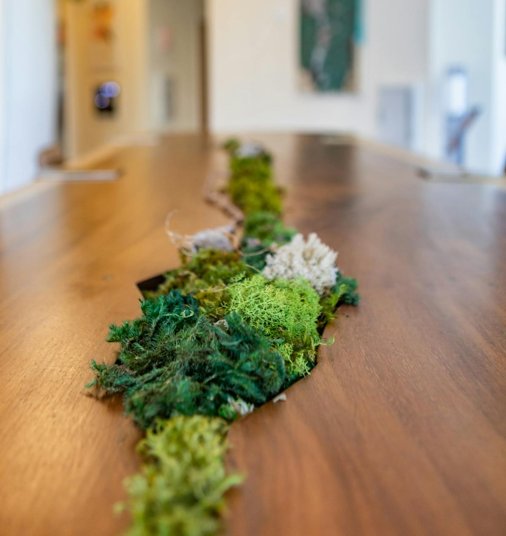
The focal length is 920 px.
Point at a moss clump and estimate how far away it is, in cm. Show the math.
Position in the image: (188, 363)
Opposite edges: (93, 363), (283, 366)
Size in the image = √((283 - 93)² + (366 - 363)²) = 190 px
Physical size ≈ 12.9 cm
Distance from the camera = focal length × physical size / size in the image = 920 × 12.9 / 190 = 62.5 cm
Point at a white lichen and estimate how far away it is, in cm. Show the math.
Position in the image: (304, 262)
Opposite edges: (265, 258), (336, 267)
Size in the image = √((336 - 265)² + (267 - 258)²) = 72 px
Physical size ≈ 6.0 cm
Distance from the camera = focal length × physical size / size in the image = 920 × 6.0 / 72 = 76.7 cm
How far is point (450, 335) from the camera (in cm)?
73.7
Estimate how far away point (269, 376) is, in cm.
61.9
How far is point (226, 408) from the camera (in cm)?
60.2
